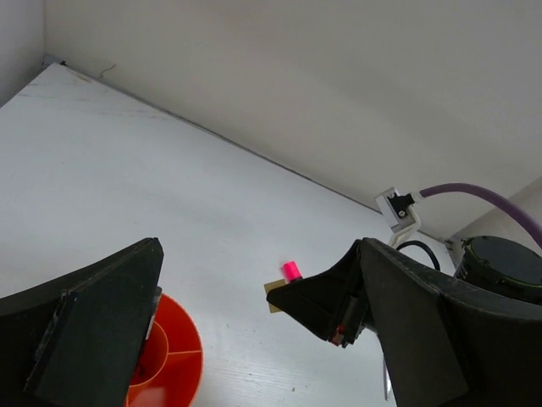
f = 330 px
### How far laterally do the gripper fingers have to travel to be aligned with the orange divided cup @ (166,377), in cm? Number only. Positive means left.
10.8

